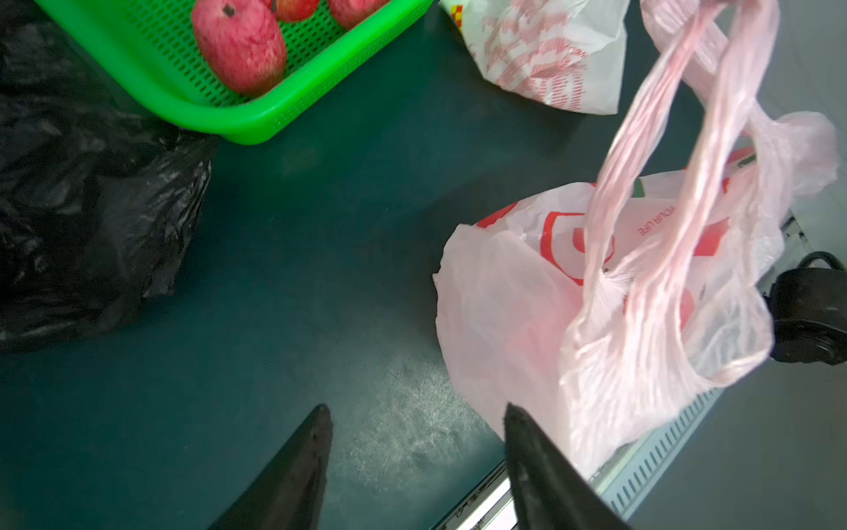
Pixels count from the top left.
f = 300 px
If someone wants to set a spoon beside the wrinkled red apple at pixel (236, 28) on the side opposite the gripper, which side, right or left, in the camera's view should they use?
left
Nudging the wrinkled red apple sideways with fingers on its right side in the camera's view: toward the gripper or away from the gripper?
away from the gripper
